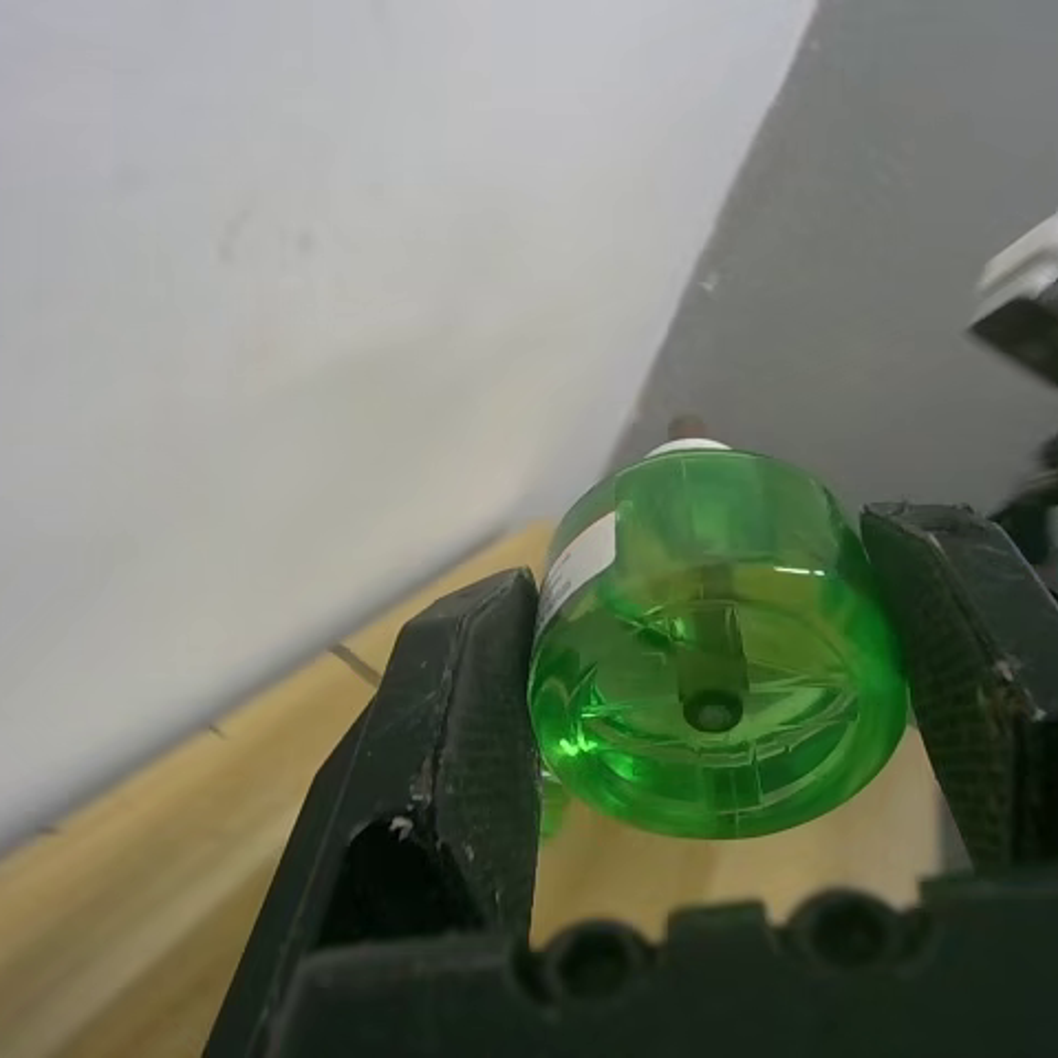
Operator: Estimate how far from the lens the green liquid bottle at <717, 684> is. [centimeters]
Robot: 9.6
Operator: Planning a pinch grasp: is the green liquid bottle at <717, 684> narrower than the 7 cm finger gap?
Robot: Yes
